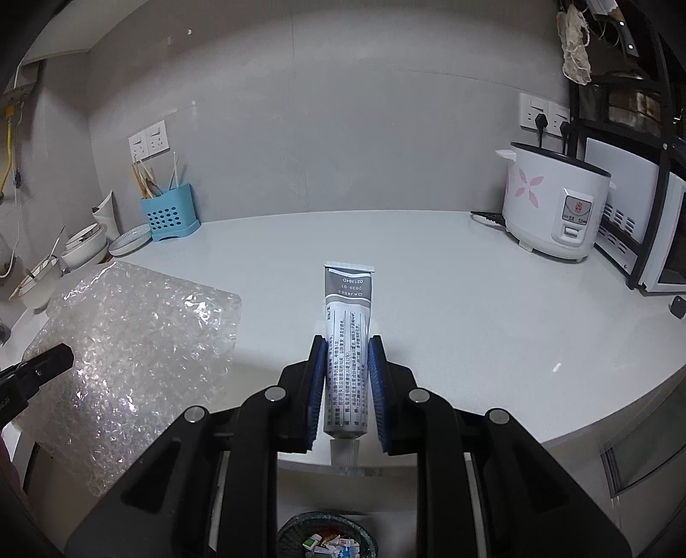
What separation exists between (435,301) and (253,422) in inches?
12.22

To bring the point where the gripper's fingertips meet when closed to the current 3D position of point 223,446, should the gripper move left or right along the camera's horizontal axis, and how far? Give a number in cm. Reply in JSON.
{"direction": "left", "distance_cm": 3.9}

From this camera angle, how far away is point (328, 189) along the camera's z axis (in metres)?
0.601

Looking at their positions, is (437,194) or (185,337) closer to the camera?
(185,337)

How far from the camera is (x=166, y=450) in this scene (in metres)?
0.046

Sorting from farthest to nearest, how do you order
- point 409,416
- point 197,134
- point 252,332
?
1. point 197,134
2. point 252,332
3. point 409,416

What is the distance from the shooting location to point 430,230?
520mm

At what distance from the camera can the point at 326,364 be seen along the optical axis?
0.384ft

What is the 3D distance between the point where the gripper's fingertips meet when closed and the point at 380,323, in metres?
0.187

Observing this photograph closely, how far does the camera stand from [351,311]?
5.47 inches

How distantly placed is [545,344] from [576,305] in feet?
0.425

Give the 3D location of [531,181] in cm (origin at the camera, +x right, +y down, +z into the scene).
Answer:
(32.4, -17.5, 36.7)

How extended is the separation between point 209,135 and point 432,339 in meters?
0.664

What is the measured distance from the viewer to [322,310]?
1.108 ft

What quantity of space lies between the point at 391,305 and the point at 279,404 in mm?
275

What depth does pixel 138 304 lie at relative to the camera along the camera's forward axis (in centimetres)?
12.6

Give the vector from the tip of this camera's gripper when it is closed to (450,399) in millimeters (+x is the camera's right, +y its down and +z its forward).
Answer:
(94, 77, 89)

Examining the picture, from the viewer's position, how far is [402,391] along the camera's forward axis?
8.2cm

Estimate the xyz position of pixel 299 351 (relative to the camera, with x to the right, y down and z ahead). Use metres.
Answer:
(-0.056, 0.079, 0.281)

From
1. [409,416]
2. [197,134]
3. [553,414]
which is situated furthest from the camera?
[197,134]

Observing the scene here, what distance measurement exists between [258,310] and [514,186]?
1.642 ft

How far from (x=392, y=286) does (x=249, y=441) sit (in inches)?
13.02

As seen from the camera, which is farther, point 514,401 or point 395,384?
point 514,401

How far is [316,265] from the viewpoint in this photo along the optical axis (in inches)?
16.91

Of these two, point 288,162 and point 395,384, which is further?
point 288,162

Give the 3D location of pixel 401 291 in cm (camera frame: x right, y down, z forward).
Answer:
(7.1, 1.6, 36.1)

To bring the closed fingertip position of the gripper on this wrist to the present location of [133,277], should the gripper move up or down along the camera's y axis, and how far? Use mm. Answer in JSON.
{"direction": "up", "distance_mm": 39}
